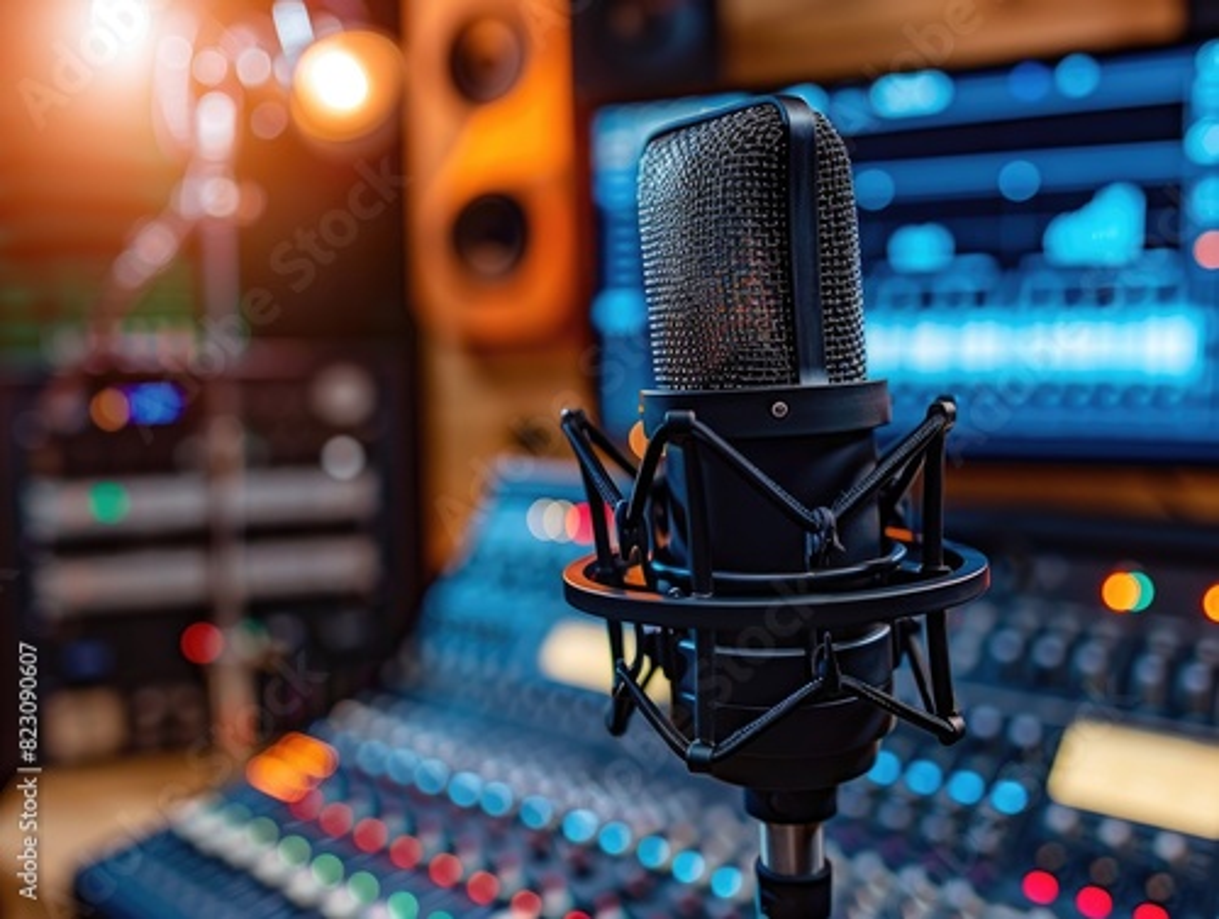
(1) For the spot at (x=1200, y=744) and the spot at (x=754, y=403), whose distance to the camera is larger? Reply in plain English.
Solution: The spot at (x=1200, y=744) is further away.
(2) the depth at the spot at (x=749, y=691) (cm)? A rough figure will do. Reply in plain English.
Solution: 45 centimeters.
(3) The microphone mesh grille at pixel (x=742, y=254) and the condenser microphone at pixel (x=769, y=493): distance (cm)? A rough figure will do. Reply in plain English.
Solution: My estimate is 6 centimeters.
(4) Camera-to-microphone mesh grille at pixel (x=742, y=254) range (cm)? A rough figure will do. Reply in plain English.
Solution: 45 centimeters from the camera.
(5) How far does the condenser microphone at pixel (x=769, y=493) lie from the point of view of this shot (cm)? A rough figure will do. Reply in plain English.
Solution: It's roughly 44 centimeters from the lens.
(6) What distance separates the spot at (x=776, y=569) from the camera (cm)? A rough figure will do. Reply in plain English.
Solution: I'd estimate 45 centimeters.
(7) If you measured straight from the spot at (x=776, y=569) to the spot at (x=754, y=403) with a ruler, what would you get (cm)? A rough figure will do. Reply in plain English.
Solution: 4 centimeters
